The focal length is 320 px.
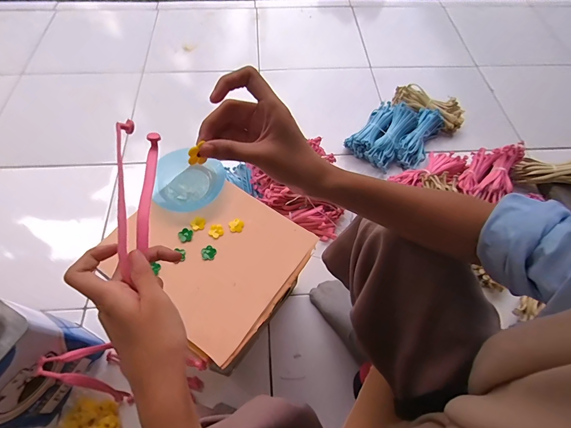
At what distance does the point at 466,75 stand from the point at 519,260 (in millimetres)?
996

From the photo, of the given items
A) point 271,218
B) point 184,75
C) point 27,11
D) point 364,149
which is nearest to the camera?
point 271,218

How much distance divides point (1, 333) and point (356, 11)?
1.49 metres

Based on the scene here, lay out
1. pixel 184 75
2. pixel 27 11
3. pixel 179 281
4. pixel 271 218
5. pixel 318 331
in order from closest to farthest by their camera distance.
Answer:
pixel 179 281, pixel 271 218, pixel 318 331, pixel 184 75, pixel 27 11

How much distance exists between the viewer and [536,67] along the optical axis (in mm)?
1039

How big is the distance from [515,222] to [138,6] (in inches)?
58.04

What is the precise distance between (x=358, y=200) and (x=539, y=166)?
2.555ft

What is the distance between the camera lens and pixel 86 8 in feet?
3.97

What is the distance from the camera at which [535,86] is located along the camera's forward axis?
41.42 inches

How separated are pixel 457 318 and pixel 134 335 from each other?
1.116ft

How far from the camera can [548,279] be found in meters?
0.26

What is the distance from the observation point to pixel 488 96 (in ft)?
3.50

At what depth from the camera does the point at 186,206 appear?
537mm

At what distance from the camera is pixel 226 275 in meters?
0.49

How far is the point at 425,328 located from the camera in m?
0.39

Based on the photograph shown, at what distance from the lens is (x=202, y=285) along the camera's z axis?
477mm

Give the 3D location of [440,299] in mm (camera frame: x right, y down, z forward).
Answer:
(181, 100, 370)

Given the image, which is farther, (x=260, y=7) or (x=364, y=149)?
(x=260, y=7)

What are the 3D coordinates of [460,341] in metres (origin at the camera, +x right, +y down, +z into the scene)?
(0.204, 0.148, 0.371)

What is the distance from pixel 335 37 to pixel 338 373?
3.902 feet

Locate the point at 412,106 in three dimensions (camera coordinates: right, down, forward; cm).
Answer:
(37.9, -31.8, 94.6)

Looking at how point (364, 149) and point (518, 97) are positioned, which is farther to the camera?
point (518, 97)

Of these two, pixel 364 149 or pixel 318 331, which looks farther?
pixel 364 149
